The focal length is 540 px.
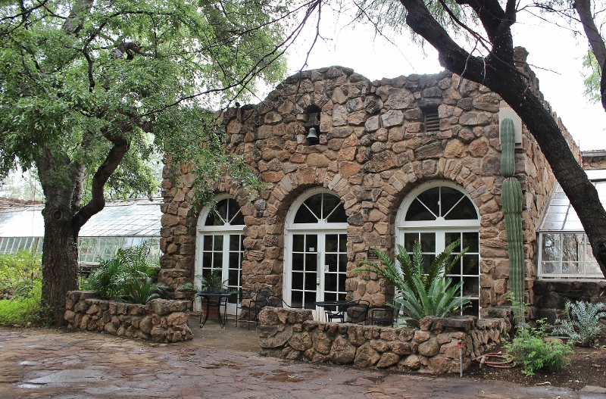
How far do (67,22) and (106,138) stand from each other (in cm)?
273

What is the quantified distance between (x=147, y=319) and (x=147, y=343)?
489 mm

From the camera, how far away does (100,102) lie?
7.68 meters

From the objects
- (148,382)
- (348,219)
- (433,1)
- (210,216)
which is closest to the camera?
(148,382)

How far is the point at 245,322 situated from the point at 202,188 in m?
2.96

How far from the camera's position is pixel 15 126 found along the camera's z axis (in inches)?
240

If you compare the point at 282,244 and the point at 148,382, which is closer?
the point at 148,382

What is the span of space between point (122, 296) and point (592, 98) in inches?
601

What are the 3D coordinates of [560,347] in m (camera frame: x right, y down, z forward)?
(3.01, 1.73, 6.30)

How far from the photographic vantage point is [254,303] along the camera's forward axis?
10906 mm

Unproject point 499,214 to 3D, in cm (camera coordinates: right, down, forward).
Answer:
(322, 25, 883)

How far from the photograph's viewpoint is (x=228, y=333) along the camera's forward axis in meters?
9.74

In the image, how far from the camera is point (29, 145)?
6008 millimetres

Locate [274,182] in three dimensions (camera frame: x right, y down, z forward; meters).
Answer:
(-0.59, -0.35, 11.20)

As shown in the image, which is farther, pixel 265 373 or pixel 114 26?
pixel 114 26

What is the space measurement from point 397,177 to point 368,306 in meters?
2.37

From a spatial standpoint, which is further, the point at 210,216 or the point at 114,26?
the point at 210,216

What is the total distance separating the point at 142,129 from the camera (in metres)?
9.95

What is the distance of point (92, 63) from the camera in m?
8.73

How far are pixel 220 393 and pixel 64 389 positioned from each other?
1.63m

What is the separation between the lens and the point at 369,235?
995 centimetres

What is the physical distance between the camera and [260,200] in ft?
37.1

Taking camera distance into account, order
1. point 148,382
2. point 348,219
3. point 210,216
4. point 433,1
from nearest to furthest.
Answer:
point 148,382 → point 433,1 → point 348,219 → point 210,216
